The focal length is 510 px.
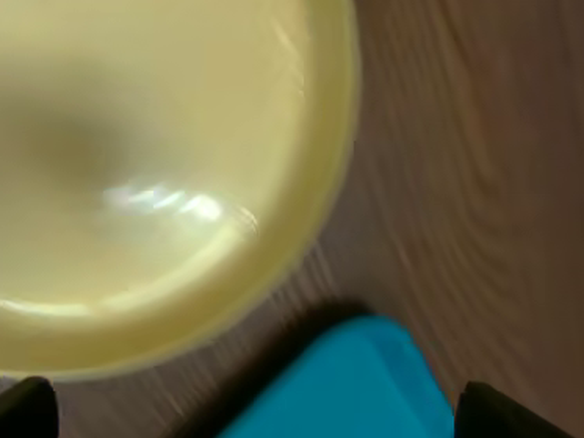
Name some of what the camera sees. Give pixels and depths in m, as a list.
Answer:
- tray (340, 426): 0.281 m
- plate (36, 144): 0.167 m

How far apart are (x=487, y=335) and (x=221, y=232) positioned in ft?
0.71

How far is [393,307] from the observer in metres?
0.29

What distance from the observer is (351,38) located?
21.8cm

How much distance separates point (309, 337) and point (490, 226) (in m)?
0.14

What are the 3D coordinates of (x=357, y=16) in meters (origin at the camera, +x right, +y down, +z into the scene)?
(0.029, -0.090, 0.229)

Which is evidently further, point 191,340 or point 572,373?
point 572,373

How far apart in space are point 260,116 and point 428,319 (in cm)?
16.8

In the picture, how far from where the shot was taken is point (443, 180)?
28.5 centimetres

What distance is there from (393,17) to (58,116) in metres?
0.16

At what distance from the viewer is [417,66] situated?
255 mm

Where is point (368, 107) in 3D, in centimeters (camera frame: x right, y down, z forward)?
(3.6, -5.3, 24.4)

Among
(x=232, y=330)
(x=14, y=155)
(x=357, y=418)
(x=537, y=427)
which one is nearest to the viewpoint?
(x=537, y=427)

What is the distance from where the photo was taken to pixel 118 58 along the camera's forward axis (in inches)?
6.89

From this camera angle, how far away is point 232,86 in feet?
0.66

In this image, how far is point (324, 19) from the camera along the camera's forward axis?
8.39 inches

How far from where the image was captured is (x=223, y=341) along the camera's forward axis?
23.0 centimetres

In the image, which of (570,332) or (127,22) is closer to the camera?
(127,22)
